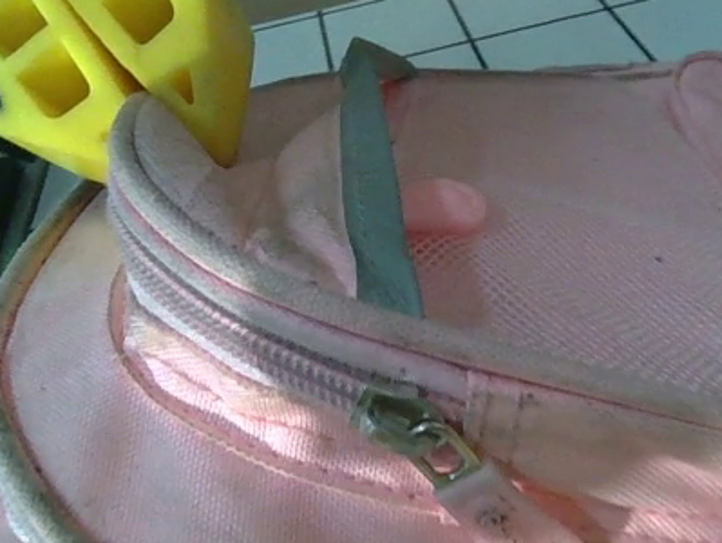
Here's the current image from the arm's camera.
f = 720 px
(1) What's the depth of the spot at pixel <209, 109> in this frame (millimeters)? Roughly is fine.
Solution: 151
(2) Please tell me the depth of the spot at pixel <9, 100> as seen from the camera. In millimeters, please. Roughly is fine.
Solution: 146
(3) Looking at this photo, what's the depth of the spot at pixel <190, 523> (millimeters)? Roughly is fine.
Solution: 117
